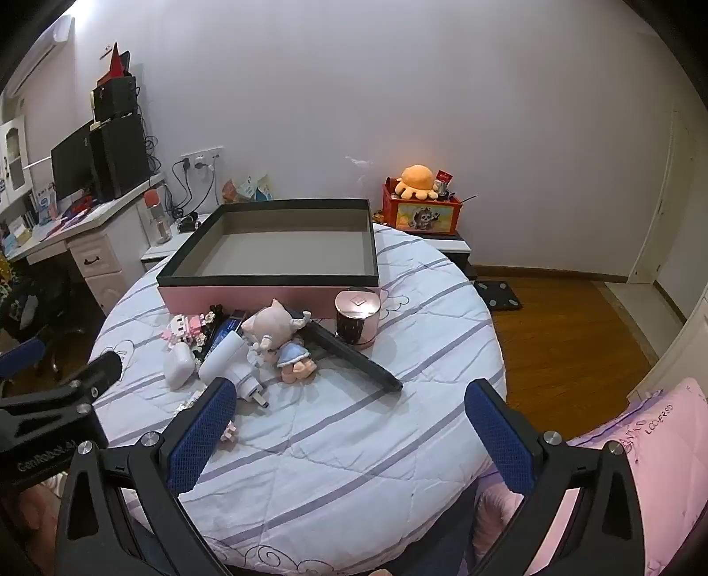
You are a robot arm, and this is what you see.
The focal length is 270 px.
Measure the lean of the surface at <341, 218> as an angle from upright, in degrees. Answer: 13 degrees
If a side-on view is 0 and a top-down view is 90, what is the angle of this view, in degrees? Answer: 38 degrees
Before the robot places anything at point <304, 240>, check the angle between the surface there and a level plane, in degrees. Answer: 1 degree
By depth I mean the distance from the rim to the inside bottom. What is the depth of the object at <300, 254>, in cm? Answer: 5.2 centimeters
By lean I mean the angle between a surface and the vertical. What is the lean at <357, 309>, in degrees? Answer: 87 degrees
